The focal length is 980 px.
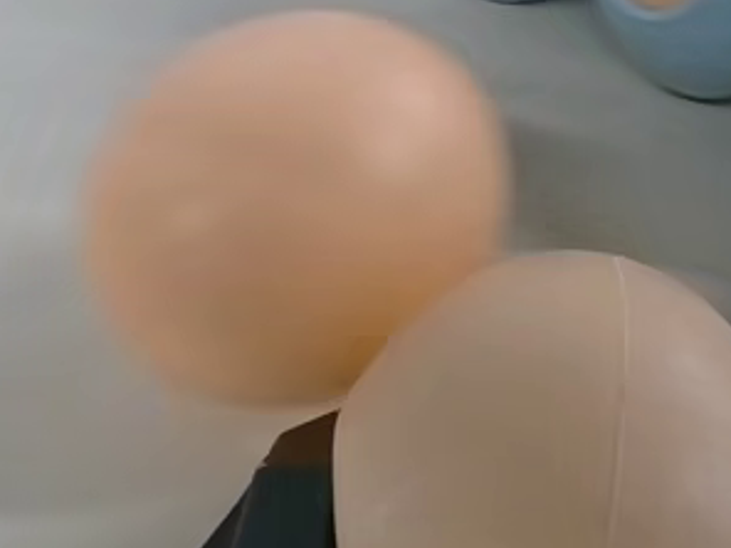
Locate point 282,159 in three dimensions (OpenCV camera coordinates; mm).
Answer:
(-7, -10, 87)

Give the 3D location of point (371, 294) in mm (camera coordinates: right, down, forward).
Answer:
(1, 2, 85)

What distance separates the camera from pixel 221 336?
87 millimetres

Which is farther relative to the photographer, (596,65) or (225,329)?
(596,65)

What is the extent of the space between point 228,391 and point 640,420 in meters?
0.041

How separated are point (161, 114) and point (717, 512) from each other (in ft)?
0.203

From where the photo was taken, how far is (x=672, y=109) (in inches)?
6.21

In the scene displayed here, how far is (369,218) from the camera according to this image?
0.084m

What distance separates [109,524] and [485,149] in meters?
0.053

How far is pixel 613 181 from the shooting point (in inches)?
5.70

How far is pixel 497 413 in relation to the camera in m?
0.068

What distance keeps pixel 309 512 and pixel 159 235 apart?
0.096 ft

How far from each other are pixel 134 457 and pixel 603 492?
0.059 m

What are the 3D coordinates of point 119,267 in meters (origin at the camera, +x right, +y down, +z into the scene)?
(-0.022, 0.000, 0.092)

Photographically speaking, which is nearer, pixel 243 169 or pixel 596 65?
pixel 243 169

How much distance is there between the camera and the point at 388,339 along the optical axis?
0.279ft

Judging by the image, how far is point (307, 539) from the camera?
0.234 ft

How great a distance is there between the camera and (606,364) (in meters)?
0.069

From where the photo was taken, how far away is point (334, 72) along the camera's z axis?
0.092 m
